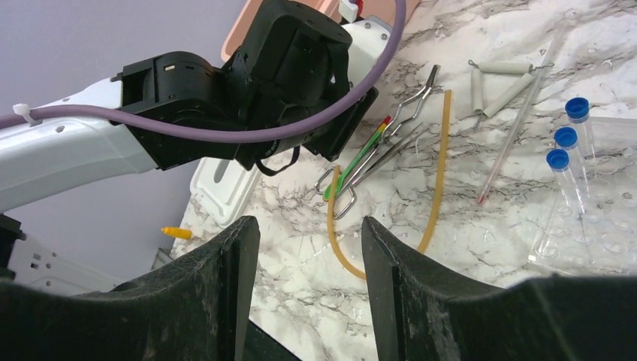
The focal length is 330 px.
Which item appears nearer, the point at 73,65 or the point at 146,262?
the point at 73,65

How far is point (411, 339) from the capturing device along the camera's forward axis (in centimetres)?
6.6

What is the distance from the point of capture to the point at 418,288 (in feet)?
0.22

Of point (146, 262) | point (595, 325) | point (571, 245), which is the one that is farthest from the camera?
point (146, 262)

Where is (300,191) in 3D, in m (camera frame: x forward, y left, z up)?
(0.515, 0.031, -0.014)

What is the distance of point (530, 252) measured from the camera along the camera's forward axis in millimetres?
293

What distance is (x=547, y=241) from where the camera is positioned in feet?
0.94

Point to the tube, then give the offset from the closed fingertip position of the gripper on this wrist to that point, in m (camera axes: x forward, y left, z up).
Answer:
(441,174), offset (0.219, -0.142, 0.029)

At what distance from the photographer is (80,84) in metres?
0.63

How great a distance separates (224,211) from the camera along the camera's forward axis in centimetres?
62.0

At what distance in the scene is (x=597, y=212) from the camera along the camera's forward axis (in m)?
0.27

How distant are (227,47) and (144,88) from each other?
30.9cm

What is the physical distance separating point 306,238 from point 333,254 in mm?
56

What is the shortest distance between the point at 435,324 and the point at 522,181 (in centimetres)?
31.6

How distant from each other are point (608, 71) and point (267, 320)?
494 millimetres

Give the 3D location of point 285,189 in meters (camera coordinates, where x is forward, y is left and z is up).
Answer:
(0.542, 0.058, -0.012)

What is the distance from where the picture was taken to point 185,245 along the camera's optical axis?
0.71 metres

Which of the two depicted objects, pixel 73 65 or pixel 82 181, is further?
pixel 73 65
